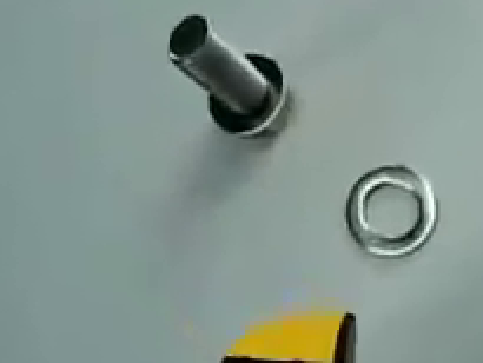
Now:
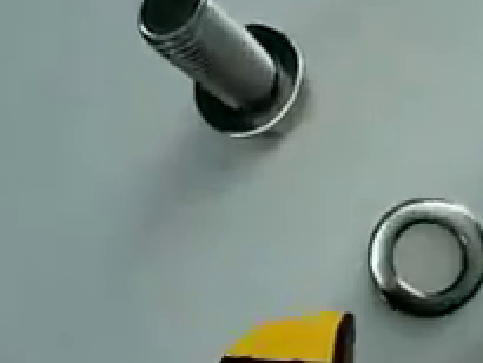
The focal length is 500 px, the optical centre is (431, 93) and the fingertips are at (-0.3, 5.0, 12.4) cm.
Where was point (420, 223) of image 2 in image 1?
[384, 185]
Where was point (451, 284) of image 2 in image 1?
[410, 229]
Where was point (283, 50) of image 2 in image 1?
[272, 71]
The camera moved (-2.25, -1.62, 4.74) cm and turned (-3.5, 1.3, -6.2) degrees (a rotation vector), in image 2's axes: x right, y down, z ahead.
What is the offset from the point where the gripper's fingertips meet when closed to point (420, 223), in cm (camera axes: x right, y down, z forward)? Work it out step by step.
Same point in image 1: (384, 185)
Lens distortion: small
Corrected for the turn = (384, 185) rotated by (3.5, -1.3, 6.2) degrees = (365, 148)
Shift in y = 148 - 223 = -75 px
Pixels from centre = 148 - 93 = 55 px
Depth = (focal length · move down - pixels from centre · move ahead) / shift = (500 · (-1.62) - 55 · 4.74) / (-75) = (-810 - 260.7) / (-75) = -1070.7 / (-75) = 14.3 cm
Right of the camera = (x - centre x) · depth / focal length = (420 - 431) · 14.3 / 500 = -0.3 cm
Down from the camera = (y - centre y) · depth / focal length = (223 - 93) · 14.3 / 500 = 3.7 cm
Offset = (right, down, depth) - fingertips = (-0.3, 3.7, 14.3) - (-0.3, 5.0, 12.4) = (0.0, -1.3, 1.9) cm
Would closing now pinch that exact spot? no
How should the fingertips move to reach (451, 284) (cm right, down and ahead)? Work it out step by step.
Same point in image 1: (410, 229)
Lens distortion: large, but it mostly cancels out here
Corrected for the turn = (410, 229) rotated by (3.5, -1.3, 6.2) degrees = (386, 193)
Shift in y = 193 - 284 = -91 px
Pixels from centre = 193 - 93 = 100 px
Depth = (focal length · move down - pixels from centre · move ahead) / shift = (500 · (-1.62) - 100 · 4.74) / (-91) = (-810 - 474) / (-91) = -1284 / (-91) = 14.1 cm
Right of the camera ≈ 0.6 cm
Down from the camera ≈ 5.7 cm
Offset = (right, down, depth) - fingertips = (0.6, 5.7, 14.1) - (-0.3, 5.0, 12.4) = (0.9, 0.7, 1.7) cm
Would closing now pinch that exact spot? no
